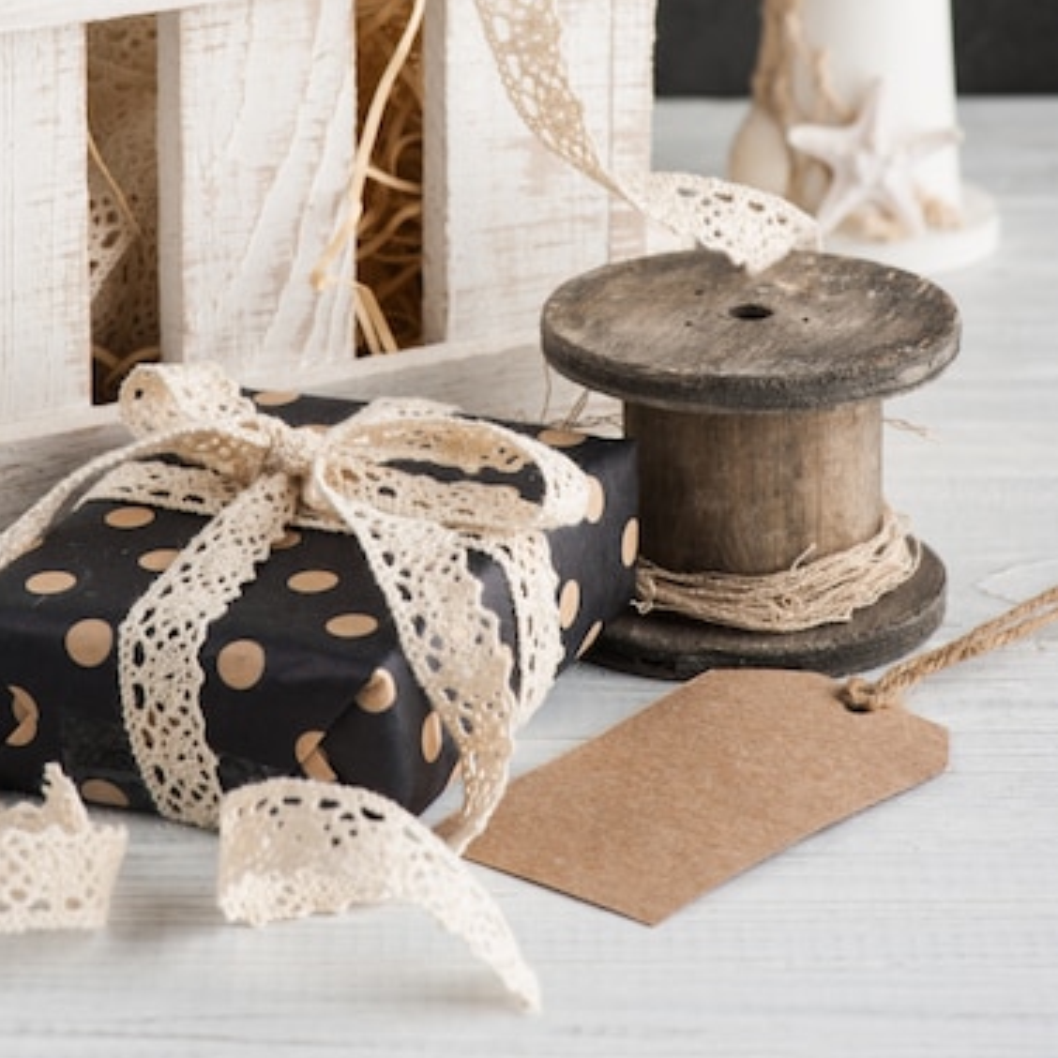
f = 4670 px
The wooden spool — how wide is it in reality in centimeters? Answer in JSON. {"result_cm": 8}
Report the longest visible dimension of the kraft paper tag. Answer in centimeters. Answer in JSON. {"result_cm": 8}
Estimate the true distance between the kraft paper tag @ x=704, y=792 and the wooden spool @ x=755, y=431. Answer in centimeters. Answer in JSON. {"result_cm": 8}
